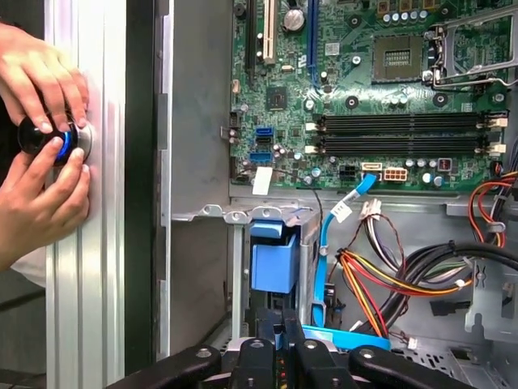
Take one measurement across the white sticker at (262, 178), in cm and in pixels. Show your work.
Physical span ≈ 2.4 cm
Opposite edges: (259, 195), (265, 167)
Apparent span = √((265 - 259)² + (195 - 167)²) = 29 px
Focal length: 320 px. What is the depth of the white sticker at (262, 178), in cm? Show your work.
Depth = focal length · physical span / apparent span = 320 · 2.4 / 29 = 26.5 cm
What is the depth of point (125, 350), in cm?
19.1
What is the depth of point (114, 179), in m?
0.395
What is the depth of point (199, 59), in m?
0.274
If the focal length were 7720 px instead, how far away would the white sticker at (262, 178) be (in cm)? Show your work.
Depth = focal length · physical span / apparent span = 7720 · 2.4 / 29 = 638.9 cm
